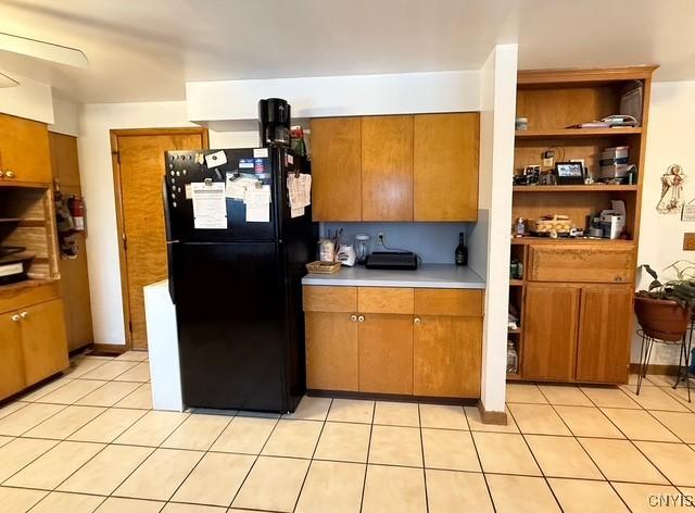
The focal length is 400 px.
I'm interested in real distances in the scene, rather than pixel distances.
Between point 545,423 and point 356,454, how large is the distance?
4.01ft

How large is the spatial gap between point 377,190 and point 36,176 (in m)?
2.49

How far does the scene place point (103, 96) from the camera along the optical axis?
129 inches

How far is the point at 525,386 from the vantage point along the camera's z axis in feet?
9.77

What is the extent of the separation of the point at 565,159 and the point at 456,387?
1911mm

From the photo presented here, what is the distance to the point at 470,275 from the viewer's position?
2.73 metres

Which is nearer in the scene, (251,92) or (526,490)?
(526,490)

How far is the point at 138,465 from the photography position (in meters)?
2.11

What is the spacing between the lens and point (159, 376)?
2.68m

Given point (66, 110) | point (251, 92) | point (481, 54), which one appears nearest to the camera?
point (481, 54)

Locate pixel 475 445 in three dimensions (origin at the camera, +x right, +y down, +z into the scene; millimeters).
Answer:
(725, 1071, 2260)

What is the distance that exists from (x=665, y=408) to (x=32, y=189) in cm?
478

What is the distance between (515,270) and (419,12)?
1864 millimetres

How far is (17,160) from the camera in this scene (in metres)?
2.78

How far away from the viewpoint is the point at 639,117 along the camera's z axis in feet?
8.86

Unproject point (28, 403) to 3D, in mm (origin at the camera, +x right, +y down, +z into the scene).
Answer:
(-2233, 1031, 2785)

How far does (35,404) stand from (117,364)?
74 centimetres

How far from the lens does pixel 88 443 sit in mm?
2303

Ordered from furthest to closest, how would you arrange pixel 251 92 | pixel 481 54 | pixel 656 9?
pixel 251 92 → pixel 481 54 → pixel 656 9

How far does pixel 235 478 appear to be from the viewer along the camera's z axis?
78.8 inches

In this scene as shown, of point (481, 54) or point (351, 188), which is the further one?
point (351, 188)

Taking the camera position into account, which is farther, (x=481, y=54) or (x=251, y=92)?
(x=251, y=92)

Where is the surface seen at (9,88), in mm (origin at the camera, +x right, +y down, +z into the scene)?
(-2295, -1138, 2697)
